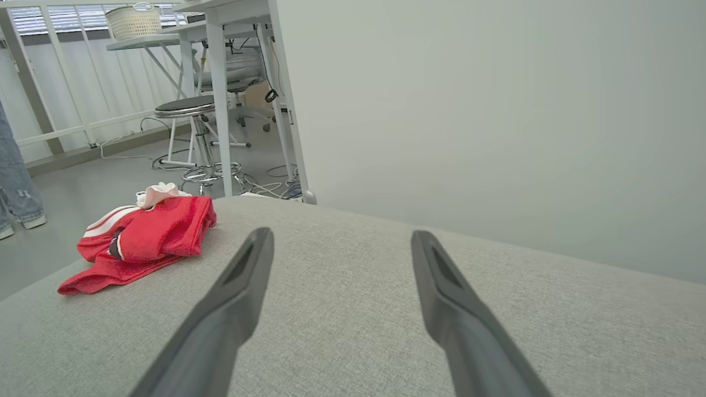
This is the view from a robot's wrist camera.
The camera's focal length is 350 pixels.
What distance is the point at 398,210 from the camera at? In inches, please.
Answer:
30.5 in.
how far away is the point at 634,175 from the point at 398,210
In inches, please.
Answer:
16.0 in.
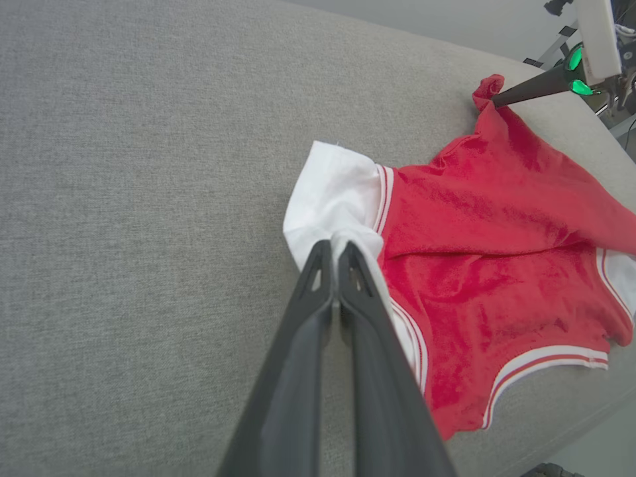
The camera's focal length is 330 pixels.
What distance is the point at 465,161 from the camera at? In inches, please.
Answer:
11.1 in.
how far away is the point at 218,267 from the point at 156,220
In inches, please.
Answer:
1.8 in.
